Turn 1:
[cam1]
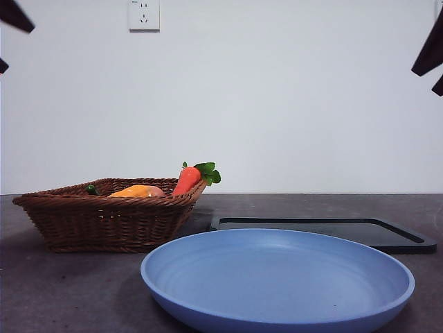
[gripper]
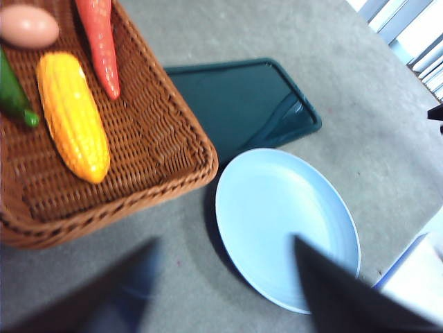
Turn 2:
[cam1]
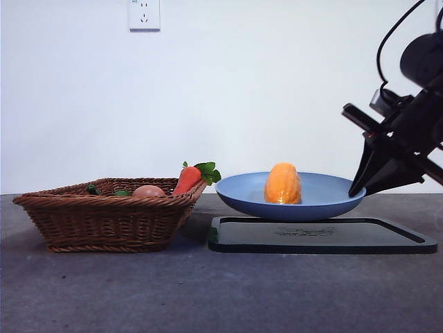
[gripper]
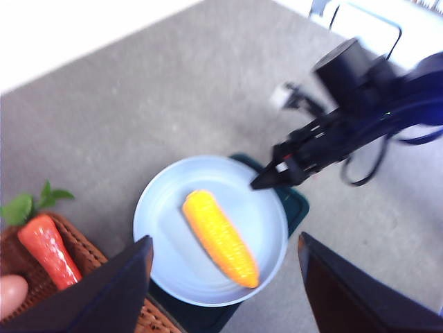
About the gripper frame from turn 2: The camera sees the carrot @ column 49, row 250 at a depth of thirty-six centimetres.
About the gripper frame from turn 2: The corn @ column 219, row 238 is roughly five centimetres across.
